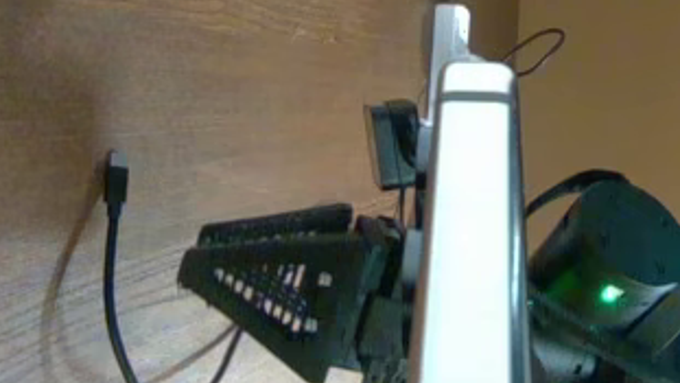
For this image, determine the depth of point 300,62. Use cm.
53.7 cm.

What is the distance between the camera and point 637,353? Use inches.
12.7 in or so.

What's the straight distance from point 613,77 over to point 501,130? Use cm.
Approximately 107.0 cm.

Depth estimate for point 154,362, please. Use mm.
439 mm, roughly.

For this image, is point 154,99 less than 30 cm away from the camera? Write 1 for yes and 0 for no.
0

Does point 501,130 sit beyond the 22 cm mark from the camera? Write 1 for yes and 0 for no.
0

